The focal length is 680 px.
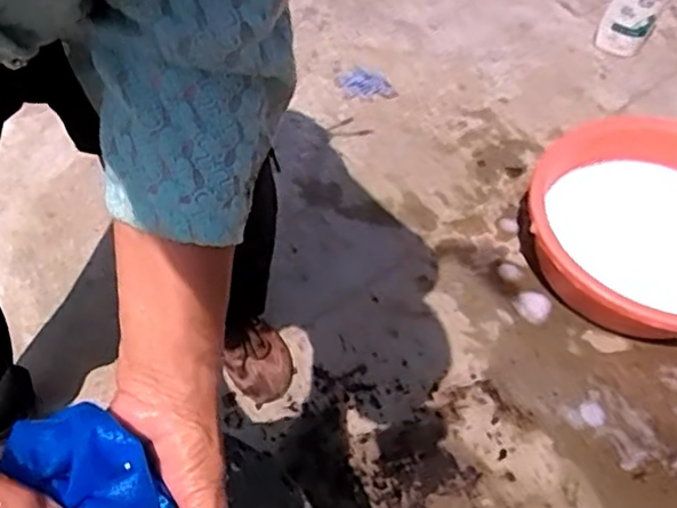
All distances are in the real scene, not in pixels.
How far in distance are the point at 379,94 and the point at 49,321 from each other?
744mm

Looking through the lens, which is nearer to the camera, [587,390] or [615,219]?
[587,390]

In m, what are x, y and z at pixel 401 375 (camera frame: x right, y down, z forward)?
(0.082, 0.181, 1.047)

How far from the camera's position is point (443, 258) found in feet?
3.86

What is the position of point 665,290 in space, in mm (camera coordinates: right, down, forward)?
(490, 61, 1211)

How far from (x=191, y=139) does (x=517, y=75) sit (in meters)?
1.19

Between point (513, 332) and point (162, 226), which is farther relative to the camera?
point (513, 332)

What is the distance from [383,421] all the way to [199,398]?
689 mm

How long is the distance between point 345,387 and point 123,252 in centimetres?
71.6

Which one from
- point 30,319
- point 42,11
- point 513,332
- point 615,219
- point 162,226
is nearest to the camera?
point 42,11

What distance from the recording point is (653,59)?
1.48 metres

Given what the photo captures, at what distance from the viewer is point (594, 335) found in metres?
1.12

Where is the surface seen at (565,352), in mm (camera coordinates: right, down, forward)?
(321, 149, 1111)

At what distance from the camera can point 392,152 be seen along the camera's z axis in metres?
1.28

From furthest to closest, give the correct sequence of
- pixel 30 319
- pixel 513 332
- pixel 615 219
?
1. pixel 615 219
2. pixel 513 332
3. pixel 30 319

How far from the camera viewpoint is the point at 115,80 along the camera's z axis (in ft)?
1.07

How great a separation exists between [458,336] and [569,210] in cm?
34.1

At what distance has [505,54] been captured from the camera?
1446mm

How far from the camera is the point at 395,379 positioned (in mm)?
1042

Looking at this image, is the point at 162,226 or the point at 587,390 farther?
the point at 587,390

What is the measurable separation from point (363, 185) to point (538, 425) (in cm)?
48.0

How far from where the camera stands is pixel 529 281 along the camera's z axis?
116.6 centimetres

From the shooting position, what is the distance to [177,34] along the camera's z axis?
0.30m
